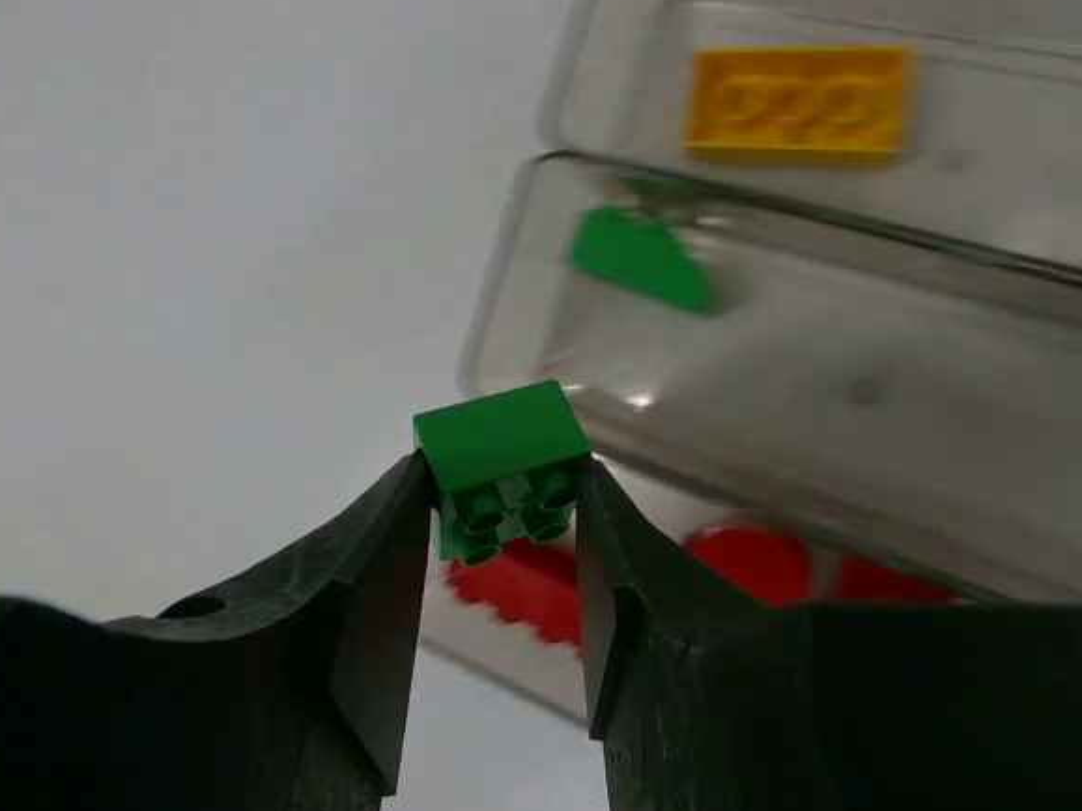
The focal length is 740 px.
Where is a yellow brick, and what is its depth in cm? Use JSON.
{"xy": [782, 103], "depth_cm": 22.9}
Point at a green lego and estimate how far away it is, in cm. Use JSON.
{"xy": [503, 453], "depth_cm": 14.2}
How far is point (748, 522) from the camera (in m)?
0.253
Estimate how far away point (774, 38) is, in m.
0.251
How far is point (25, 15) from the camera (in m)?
0.380
